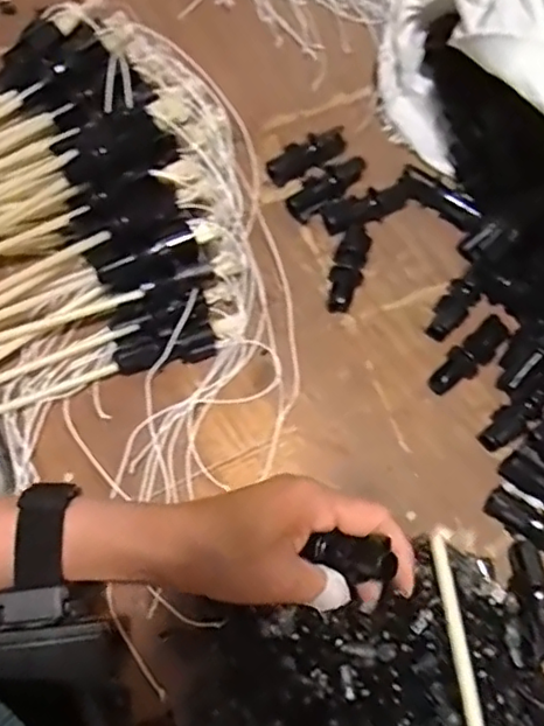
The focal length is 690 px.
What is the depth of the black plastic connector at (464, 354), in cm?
48.7
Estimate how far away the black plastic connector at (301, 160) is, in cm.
53.1
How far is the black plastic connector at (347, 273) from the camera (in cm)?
50.0
